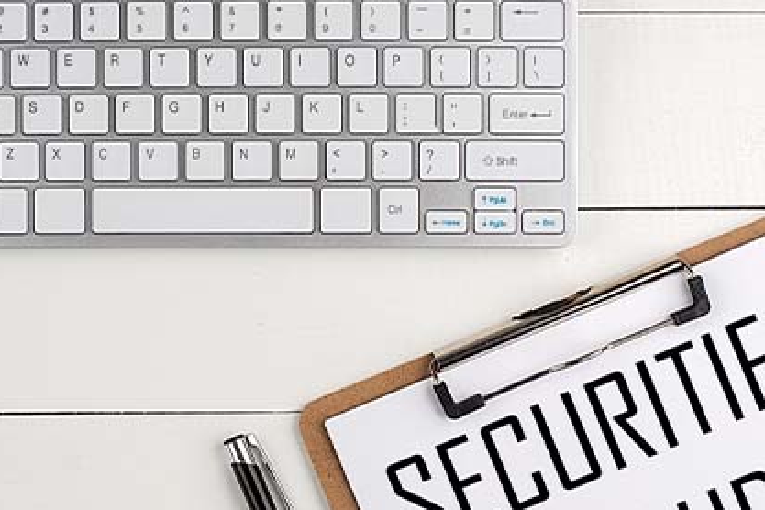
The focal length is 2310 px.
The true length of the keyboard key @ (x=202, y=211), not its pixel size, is 9.0 cm.
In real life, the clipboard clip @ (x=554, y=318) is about 11.7 cm long.
